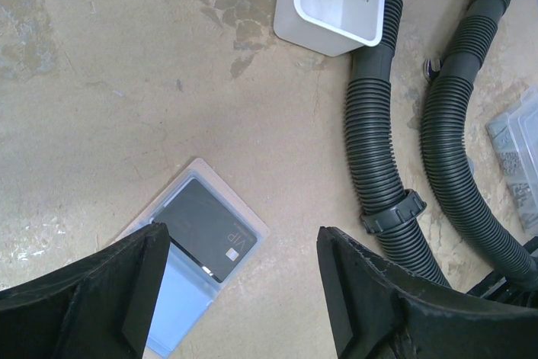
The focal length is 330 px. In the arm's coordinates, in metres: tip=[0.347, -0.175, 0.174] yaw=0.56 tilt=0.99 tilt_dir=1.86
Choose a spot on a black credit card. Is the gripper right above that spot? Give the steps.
Black credit card: at (210, 235)
Spot straight below the gripper: (183, 219)
Offset right in the picture ≈ 0.026 m
Offset up in the picture ≈ -0.014 m
Picture right, in the arm's axes = (cos(yaw), sin(yaw)) = (cos(0.56), sin(0.56)) = (0.847, 0.531)
Picture up, in the arm's axes = (-sin(yaw), cos(yaw)) = (-0.531, 0.847)
Move = offset right × picture right + offset up × picture up = 0.026 × (0.847, 0.531) + (-0.014) × (-0.531, 0.847) = (0.029, 0.002) m
New position = tip + move = (0.347, -0.175) + (0.029, 0.002) = (0.376, -0.173) m
Distance to move = √(0.029² + 0.002²) = 0.029 m
Lined up (within 0.02 m)? 0.029 ≥ 0.02, so no
